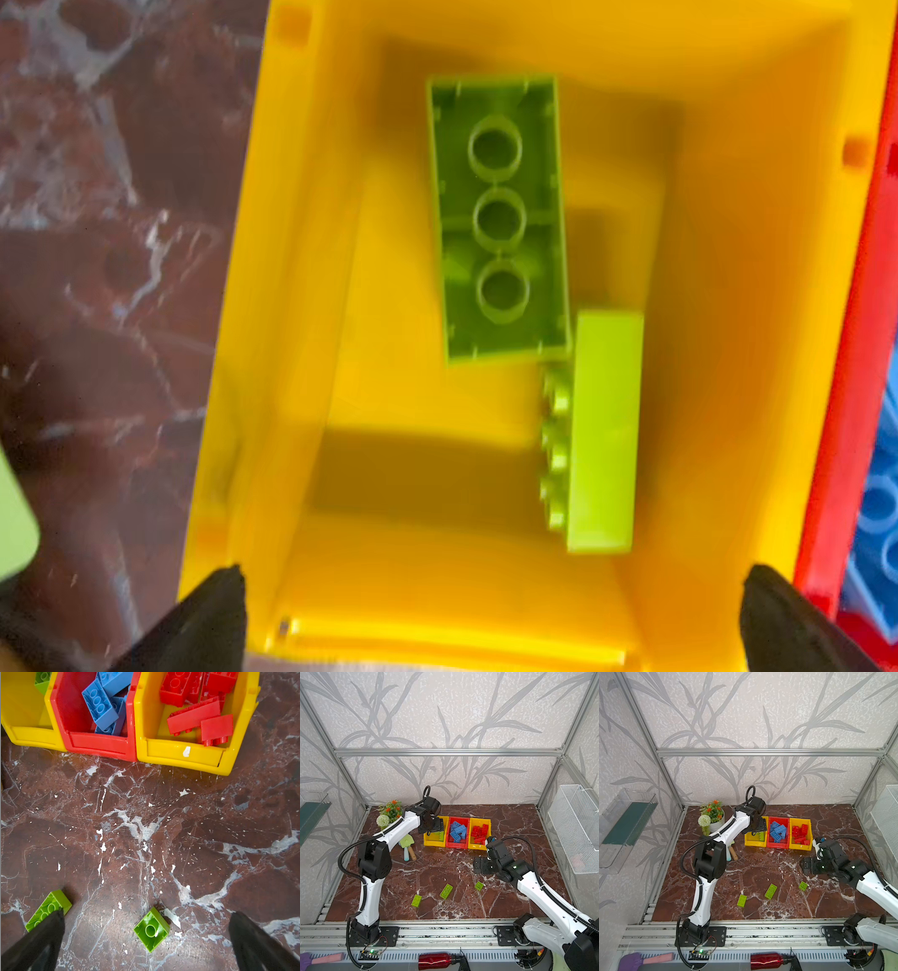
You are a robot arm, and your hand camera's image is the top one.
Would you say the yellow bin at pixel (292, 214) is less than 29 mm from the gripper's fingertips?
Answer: Nope.
